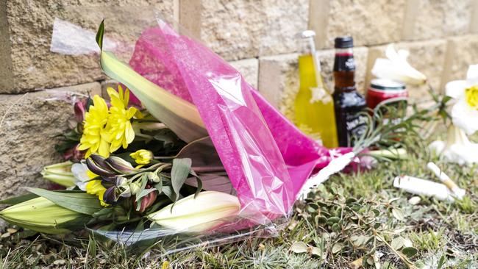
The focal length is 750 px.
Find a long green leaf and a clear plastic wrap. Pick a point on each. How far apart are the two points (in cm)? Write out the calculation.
Long green leaf: at (155, 98), depth ≈ 108.0 cm
Clear plastic wrap: at (227, 125), depth ≈ 103.6 cm
Difference across the image ≈ 11.2 cm
Depth difference = 108.0 - 103.6 = 4.4 cm
Distance = √(difference across the image² + depth difference²) = √(11.2² + 4.4²) = 12.0 cm
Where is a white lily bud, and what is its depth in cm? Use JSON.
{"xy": [198, 212], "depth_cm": 102.6}
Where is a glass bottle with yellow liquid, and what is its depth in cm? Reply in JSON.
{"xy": [314, 100], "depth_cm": 137.7}
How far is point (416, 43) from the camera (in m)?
1.729
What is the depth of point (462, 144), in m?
1.304
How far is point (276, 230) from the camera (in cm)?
105.2
